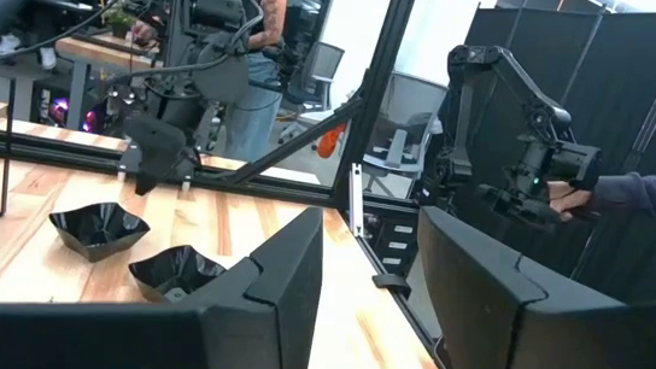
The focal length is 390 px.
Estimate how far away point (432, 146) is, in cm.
254.2
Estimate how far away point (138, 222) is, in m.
0.52
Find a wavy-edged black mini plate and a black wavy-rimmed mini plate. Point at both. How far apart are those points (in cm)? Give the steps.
Wavy-edged black mini plate: at (179, 270), depth ≈ 46.5 cm
Black wavy-rimmed mini plate: at (100, 229), depth ≈ 50.8 cm
Offset in the image plane ≈ 12.8 cm
Depth offset = 50.8 - 46.5 = 4.3 cm
Straight-line distance = sqrt(offset in the image plane^2 + depth offset^2) = sqrt(12.8^2 + 4.3^2) = 13.5 cm
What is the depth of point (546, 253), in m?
1.95
